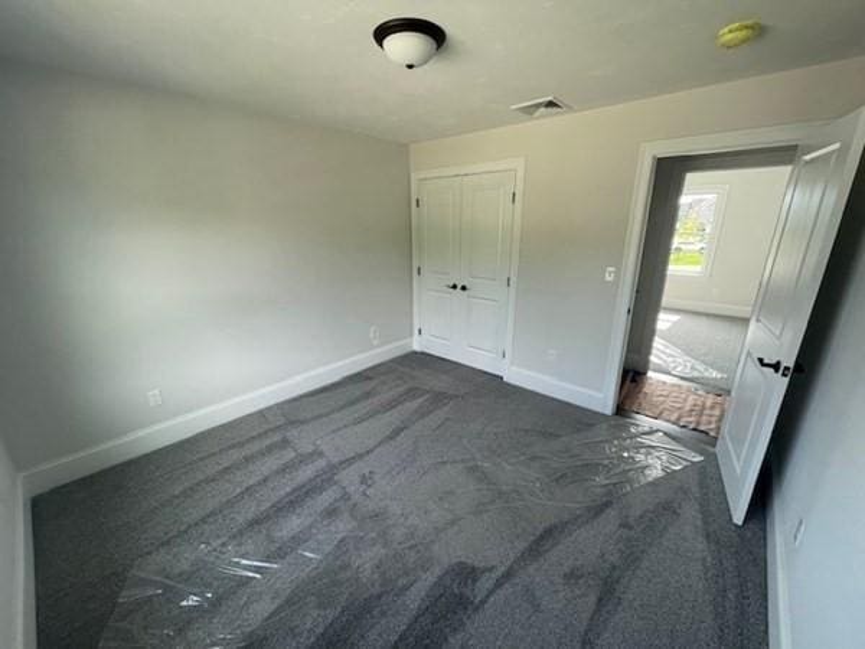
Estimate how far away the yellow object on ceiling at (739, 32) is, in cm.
142.6
